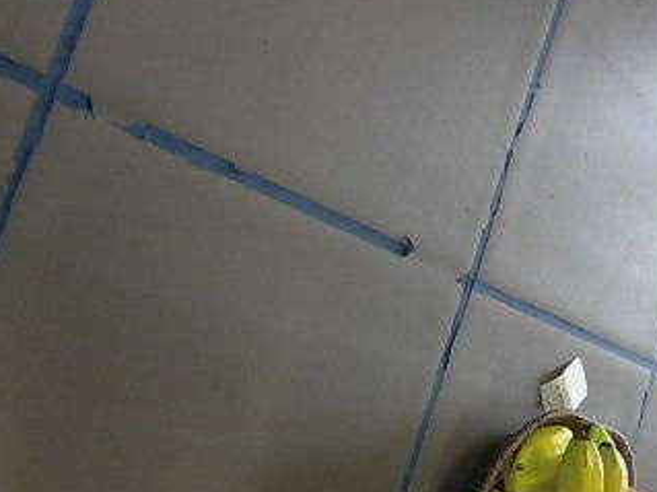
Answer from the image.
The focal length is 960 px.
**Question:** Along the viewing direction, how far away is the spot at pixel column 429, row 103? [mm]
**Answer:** 694 mm

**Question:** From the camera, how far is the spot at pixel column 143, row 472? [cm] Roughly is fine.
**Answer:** 57 cm

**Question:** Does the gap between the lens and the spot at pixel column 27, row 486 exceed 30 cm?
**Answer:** yes

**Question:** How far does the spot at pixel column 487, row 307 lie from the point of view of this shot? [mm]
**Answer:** 792 mm

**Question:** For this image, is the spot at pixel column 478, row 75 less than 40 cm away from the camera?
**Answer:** no

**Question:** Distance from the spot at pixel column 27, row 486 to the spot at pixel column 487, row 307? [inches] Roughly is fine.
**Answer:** 16 in

